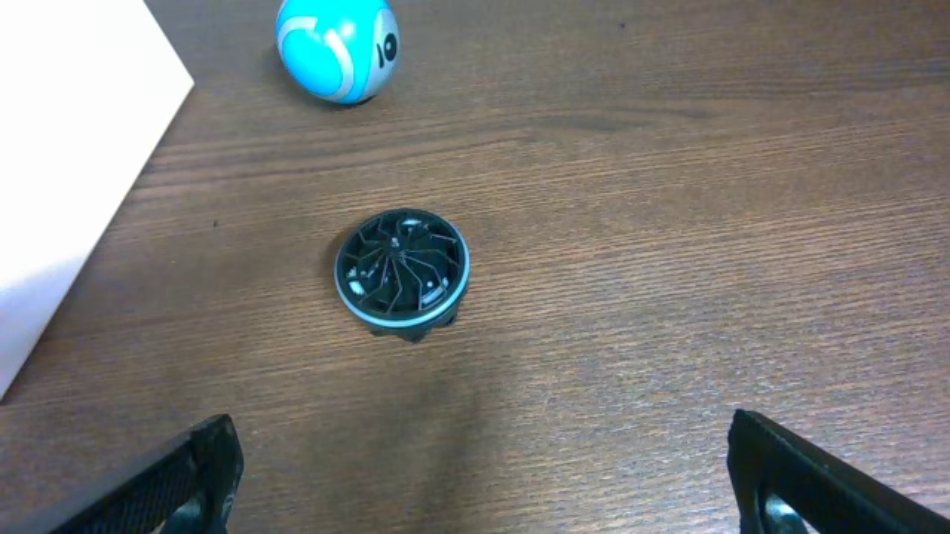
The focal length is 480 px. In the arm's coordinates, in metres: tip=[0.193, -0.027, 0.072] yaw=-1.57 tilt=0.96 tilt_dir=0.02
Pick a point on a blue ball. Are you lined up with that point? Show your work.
Blue ball: at (337, 34)
Spot straight below the gripper: (475, 488)
Error right in the picture ~ -0.063 m
Error up in the picture ~ 0.183 m
Picture right, in the arm's axes = (cos(yaw), sin(yaw)) = (cos(-1.57), sin(-1.57)) = (0.001, -1.000)
Picture up, in the arm's axes = (-sin(yaw), cos(yaw)) = (1.000, 0.001)
Move = error right * picture right + error up * picture up = -0.063 * (0.001, -1.000) + 0.183 * (1.000, 0.001) = (0.183, 0.063) m
Goal = tip + move = (0.193, -0.027) + (0.183, 0.063) = (0.376, 0.036) m
Length of the move = sqrt(0.183**2 + 0.063**2) = 0.194 m
Lined up (within 0.02 m)? 0.194 >= 0.02, so no
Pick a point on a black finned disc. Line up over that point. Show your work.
Black finned disc: at (401, 272)
Spot straight below the gripper: (475, 488)
Error right in the picture ~ -0.028 m
Error up in the picture ~ 0.073 m
Picture right, in the arm's axes = (cos(yaw), sin(yaw)) = (cos(-1.57), sin(-1.57)) = (0.001, -1.000)
Picture up, in the arm's axes = (-sin(yaw), cos(yaw)) = (1.000, 0.001)
Move = error right * picture right + error up * picture up = -0.028 * (0.001, -1.000) + 0.073 * (1.000, 0.001) = (0.073, 0.028) m
Goal = tip + move = (0.193, -0.027) + (0.073, 0.028) = (0.266, 0.001) m
Length of the move = sqrt(0.073**2 + 0.028**2) = 0.078 m
Lined up to begin with (within 0.02 m)? 0.078 >= 0.02, so no
